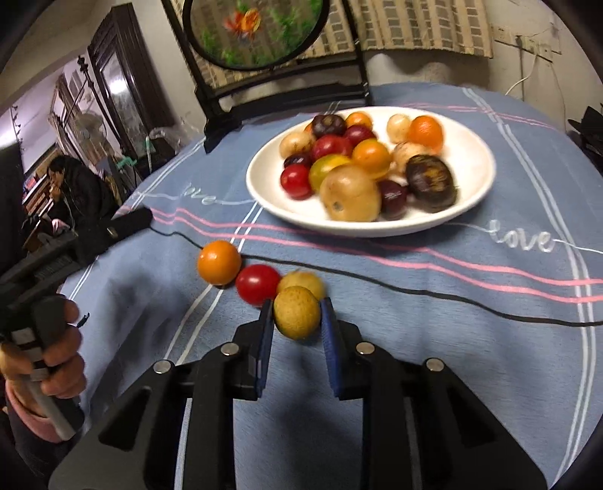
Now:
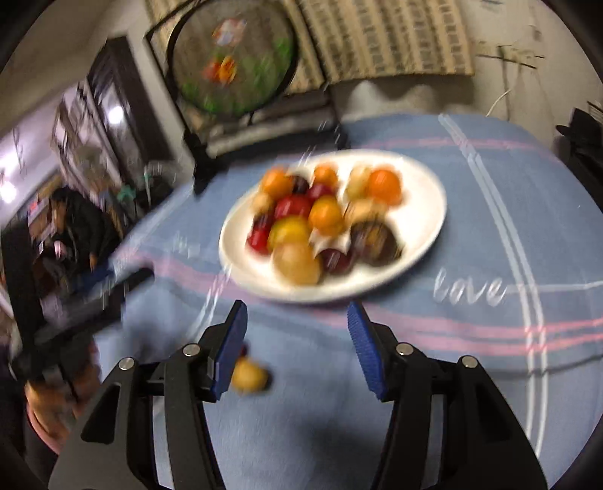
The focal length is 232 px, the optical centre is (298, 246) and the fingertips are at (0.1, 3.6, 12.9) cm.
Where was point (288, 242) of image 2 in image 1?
[344, 168]
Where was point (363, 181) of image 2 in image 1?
[404, 129]
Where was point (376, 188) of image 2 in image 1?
[421, 134]
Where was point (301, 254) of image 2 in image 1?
[362, 180]
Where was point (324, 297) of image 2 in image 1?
[382, 232]
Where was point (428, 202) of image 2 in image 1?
[475, 153]
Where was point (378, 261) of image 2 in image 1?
[436, 201]
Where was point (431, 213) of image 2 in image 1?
[479, 163]
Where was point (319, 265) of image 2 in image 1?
[378, 197]
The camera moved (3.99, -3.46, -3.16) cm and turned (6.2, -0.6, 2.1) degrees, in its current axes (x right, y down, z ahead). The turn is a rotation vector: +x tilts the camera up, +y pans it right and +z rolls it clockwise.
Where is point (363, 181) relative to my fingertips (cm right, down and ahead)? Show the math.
Match in image 1: (404, 129)
Lens distortion: too large to triangulate
Estimated depth ~ 26.6 cm
Right of the camera ~ 7.9 cm
Down from the camera ~ -7.8 cm
From the fingertips = (right, down, depth) - fingertips = (7.9, -7.8, 26.6) - (0.1, 3.6, 12.9) = (7.8, -11.4, 13.7) cm
Is that point where the fingertips would close? no
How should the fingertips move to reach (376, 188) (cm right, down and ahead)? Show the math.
Match in image 1: (421, 134)
Lens distortion: too large to triangulate
Estimated depth ~ 23.3 cm
Right of the camera ~ 8.3 cm
Down from the camera ~ -6.2 cm
From the fingertips = (right, down, depth) - fingertips = (8.3, -6.2, 23.3) - (0.1, 3.6, 12.9) = (8.2, -9.8, 10.4) cm
Is that point where the fingertips would close? no
